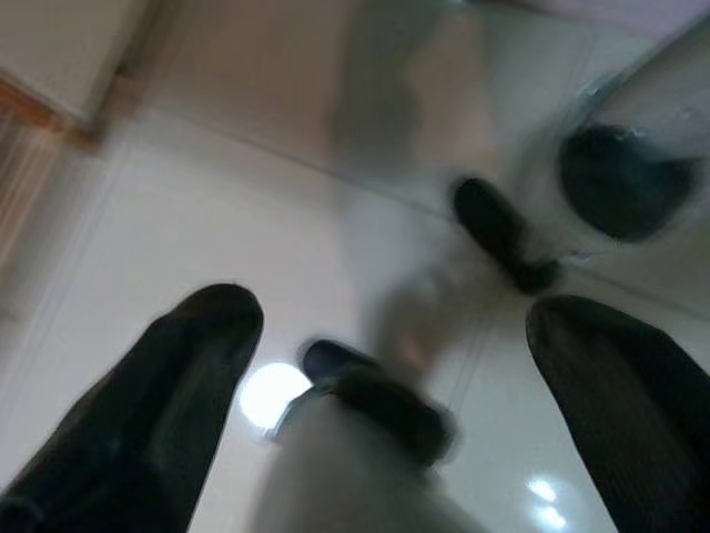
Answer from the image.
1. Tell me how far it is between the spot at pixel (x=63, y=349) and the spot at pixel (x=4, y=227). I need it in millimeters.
182 millimetres
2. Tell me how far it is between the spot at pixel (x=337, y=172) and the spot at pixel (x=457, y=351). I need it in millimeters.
297 millimetres
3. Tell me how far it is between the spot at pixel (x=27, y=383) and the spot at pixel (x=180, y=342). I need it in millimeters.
698 millimetres
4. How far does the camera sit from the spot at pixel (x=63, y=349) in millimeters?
611 millimetres
